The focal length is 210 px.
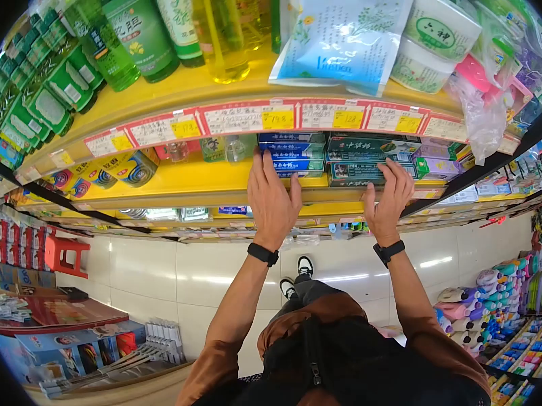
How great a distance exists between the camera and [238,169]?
0.420 meters

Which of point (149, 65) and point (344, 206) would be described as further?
point (344, 206)

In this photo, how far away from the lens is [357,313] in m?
0.472

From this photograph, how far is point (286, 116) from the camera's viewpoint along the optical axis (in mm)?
184

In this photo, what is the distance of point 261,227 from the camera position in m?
0.396

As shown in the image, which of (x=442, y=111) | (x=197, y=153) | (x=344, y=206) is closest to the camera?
(x=442, y=111)

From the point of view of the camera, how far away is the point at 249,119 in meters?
0.188

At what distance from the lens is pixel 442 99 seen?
0.512 feet

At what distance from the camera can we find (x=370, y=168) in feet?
1.229

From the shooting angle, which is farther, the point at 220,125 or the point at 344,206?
the point at 344,206

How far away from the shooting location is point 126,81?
0.633 ft

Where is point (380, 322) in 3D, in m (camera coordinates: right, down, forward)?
(0.724, 0.814, 1.088)

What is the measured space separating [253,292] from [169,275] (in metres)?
1.289

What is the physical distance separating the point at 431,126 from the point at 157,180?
21.41 inches

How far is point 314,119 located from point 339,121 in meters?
0.026

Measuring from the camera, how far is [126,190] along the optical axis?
45.4 cm

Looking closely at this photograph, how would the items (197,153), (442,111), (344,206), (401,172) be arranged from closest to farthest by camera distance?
(442,111) → (401,172) → (197,153) → (344,206)

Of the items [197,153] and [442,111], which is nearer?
[442,111]

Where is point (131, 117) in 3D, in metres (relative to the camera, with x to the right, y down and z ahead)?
(-0.156, -0.094, 0.178)

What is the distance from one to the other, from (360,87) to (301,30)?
7.7 cm

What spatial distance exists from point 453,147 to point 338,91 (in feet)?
1.467

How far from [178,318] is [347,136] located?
1554 mm

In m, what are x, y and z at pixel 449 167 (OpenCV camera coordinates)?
(0.418, -0.082, 0.351)
